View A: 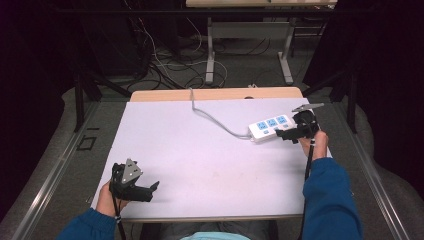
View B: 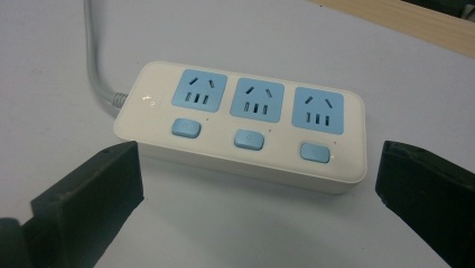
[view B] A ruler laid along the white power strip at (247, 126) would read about sixteen centimetres.
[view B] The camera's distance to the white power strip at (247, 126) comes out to sixteen centimetres.
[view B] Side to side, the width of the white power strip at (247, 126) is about seven centimetres.
